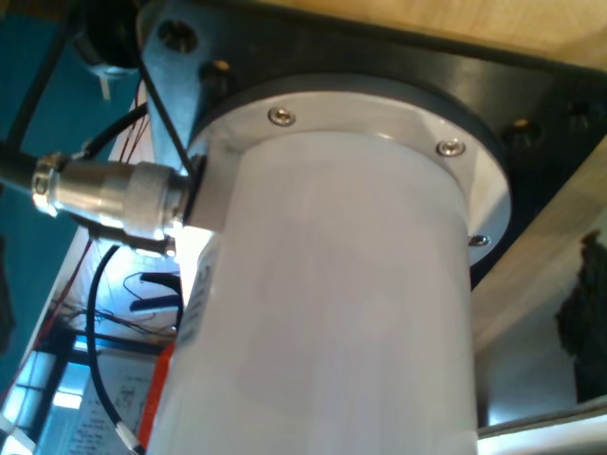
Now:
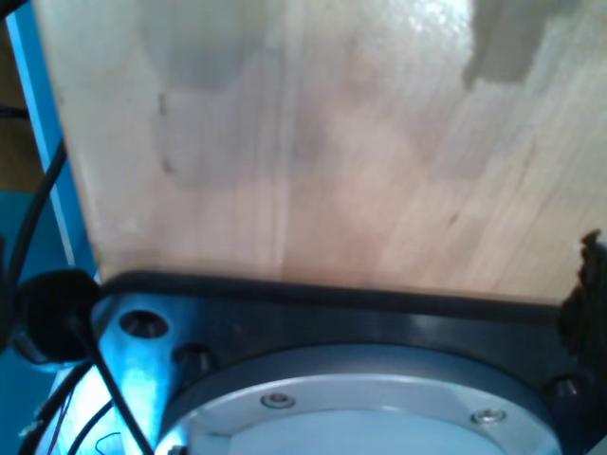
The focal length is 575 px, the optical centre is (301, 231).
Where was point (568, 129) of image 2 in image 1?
out of view
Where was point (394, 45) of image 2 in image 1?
out of view
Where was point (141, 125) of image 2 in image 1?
out of view
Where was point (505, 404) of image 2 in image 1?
[464, 136]
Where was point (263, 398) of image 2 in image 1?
[270, 113]
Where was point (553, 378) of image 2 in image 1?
[511, 126]
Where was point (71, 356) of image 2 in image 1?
[120, 63]
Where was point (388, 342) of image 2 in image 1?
[376, 73]
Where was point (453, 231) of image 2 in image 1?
out of view
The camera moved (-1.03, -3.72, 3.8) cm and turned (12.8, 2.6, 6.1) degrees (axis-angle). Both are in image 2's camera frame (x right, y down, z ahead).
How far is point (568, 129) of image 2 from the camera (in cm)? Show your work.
Match in image 1: out of view, so can't triangulate
Estimated depth ≈ 10.8 cm
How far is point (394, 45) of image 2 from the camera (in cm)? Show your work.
Match in image 1: out of view, so can't triangulate
Estimated depth ≈ 9.7 cm
